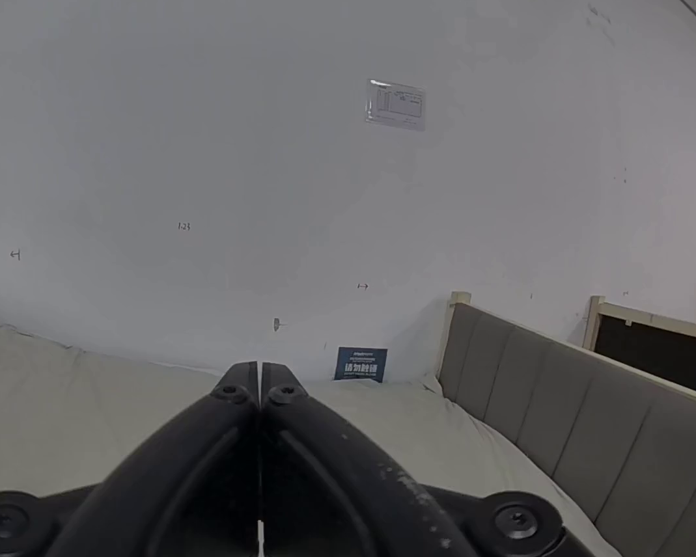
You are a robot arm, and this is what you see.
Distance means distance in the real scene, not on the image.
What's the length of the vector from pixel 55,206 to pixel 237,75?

79.3 cm

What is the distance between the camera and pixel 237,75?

105.3 cm

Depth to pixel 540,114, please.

136.2 cm

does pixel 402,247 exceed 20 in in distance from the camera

Yes

